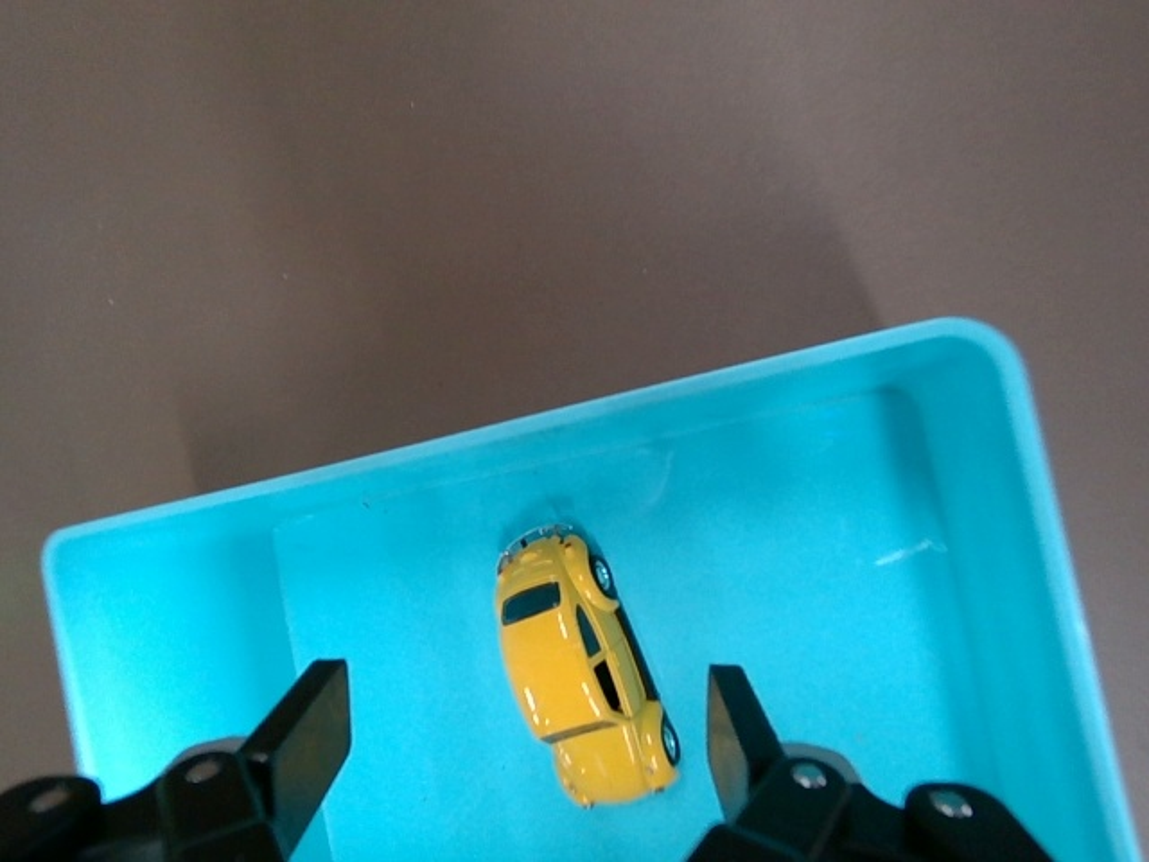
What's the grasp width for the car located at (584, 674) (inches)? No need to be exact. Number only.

2

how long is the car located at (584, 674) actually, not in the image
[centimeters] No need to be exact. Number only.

11

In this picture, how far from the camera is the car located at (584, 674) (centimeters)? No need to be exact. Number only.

26

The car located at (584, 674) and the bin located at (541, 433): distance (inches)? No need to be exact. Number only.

4

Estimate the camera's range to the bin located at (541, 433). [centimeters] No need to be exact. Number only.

23

